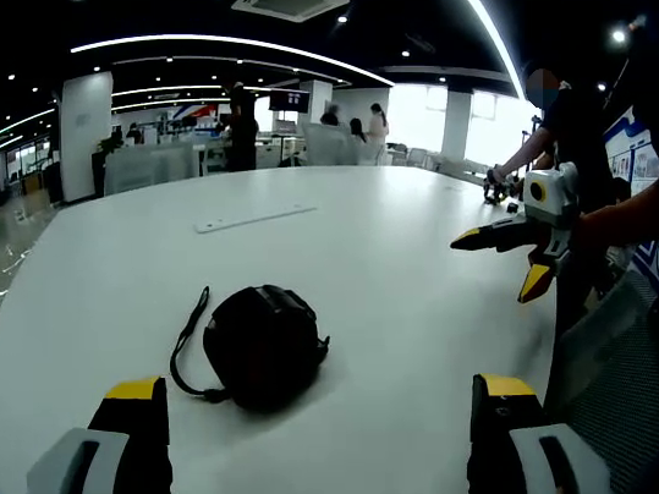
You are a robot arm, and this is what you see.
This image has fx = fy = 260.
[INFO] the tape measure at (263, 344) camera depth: 15.3 cm
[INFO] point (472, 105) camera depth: 452.3 cm
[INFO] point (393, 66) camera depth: 508.4 cm
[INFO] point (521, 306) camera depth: 31.5 cm
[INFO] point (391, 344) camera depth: 24.9 cm
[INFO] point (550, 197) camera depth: 22.0 cm
